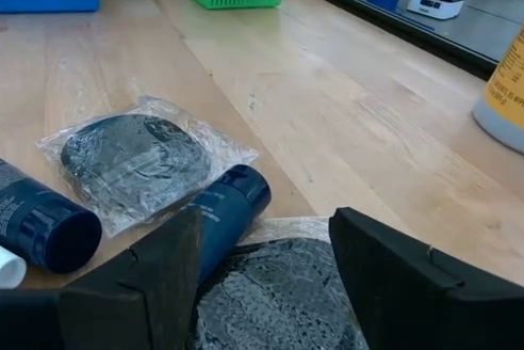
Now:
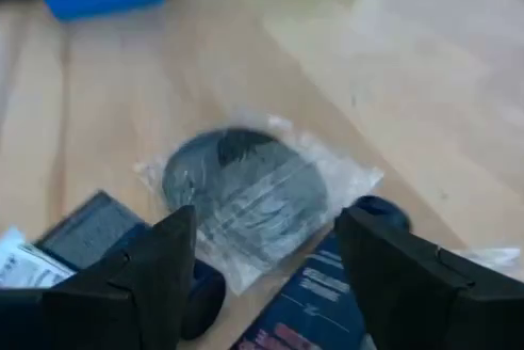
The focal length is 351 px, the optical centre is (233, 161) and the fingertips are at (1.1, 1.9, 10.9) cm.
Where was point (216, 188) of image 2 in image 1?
[109, 155]
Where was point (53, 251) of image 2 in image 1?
out of view
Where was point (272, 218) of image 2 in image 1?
[154, 179]
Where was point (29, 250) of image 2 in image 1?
out of view
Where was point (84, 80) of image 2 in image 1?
[1, 66]
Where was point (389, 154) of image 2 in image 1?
[272, 147]
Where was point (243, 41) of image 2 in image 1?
[164, 51]
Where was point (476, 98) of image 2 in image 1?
[351, 113]
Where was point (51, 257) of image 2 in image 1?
out of view
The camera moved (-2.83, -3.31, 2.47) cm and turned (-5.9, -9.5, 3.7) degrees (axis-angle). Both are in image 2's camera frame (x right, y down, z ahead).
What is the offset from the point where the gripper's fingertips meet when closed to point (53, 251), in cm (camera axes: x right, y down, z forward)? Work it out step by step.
Match in image 1: out of view, so can't triangulate
Depth ≈ 15.9 cm
Right of the camera = (x - centre x) * depth / focal length = (53 - 233) * 15.9 / 351 = -8.2 cm
Down from the camera = (y - centre y) * depth / focal length = (251 - 161) * 15.9 / 351 = 4.1 cm
From the fingertips = (right, down, depth) - fingertips = (-8.2, 4.1, 15.9) - (1.1, 1.9, 10.9) = (-9.3, 2.2, 5.0) cm
If I closed now, would that point be between the fingertips? no
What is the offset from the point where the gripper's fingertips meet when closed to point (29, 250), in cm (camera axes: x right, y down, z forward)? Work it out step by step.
Match in image 1: out of view, so can't triangulate
Depth ≈ 15.7 cm
Right of the camera = (x - centre x) * depth / focal length = (29 - 233) * 15.7 / 351 = -9.1 cm
Down from the camera = (y - centre y) * depth / focal length = (250 - 161) * 15.7 / 351 = 4.0 cm
From the fingertips = (right, down, depth) - fingertips = (-9.1, 4.0, 15.7) - (1.1, 1.9, 10.9) = (-10.2, 2.1, 4.8) cm
If I closed now, would that point be between the fingertips? no
